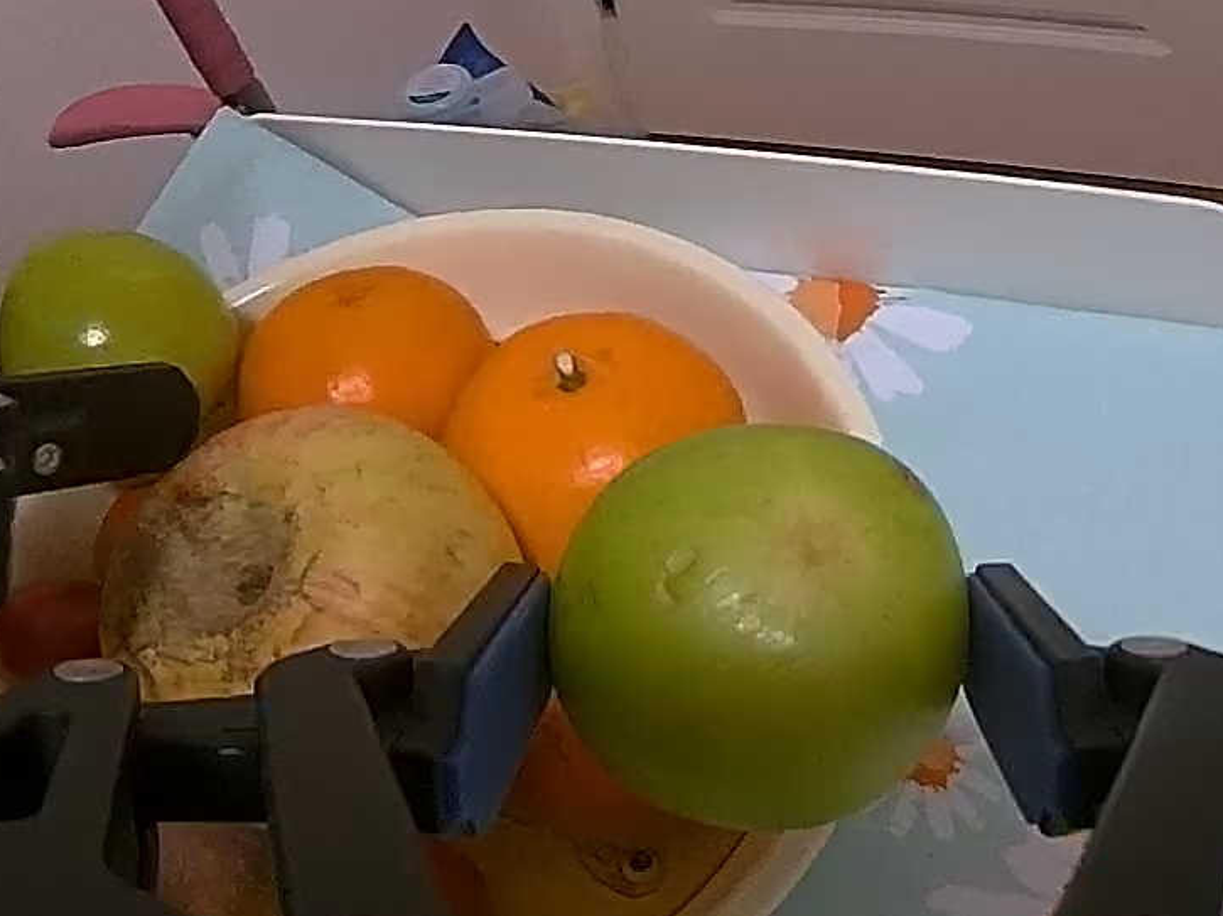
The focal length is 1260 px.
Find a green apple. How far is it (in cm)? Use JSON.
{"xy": [763, 591], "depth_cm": 12.1}
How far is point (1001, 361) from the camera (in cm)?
28.2
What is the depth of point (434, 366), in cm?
25.5
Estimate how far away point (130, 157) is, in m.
0.858
